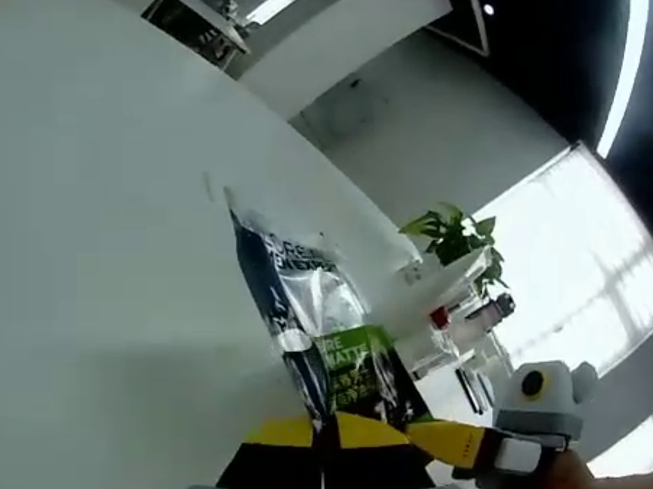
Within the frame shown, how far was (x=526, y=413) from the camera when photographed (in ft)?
0.573

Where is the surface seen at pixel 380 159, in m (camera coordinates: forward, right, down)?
(2.902, 0.523, -0.835)

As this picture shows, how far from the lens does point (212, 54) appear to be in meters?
2.484

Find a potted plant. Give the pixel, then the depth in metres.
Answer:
(458, 236), 0.964 metres

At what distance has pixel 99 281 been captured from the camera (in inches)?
5.69

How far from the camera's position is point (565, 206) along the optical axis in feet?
6.574

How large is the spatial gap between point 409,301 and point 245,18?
504.2 cm

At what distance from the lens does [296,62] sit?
226.7cm

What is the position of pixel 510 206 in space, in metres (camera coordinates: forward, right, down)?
(2.266, 1.561, -0.359)

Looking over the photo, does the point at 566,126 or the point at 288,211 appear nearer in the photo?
the point at 288,211

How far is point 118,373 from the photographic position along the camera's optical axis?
0.122 meters

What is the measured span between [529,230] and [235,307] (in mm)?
2588

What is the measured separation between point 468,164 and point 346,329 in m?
2.774

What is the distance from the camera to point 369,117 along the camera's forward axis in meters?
3.079

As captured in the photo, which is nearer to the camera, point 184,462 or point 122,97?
point 184,462

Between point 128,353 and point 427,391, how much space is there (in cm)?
51.7

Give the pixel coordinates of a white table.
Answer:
[34,266]

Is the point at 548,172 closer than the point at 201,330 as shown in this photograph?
No

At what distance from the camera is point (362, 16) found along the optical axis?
2.056 m
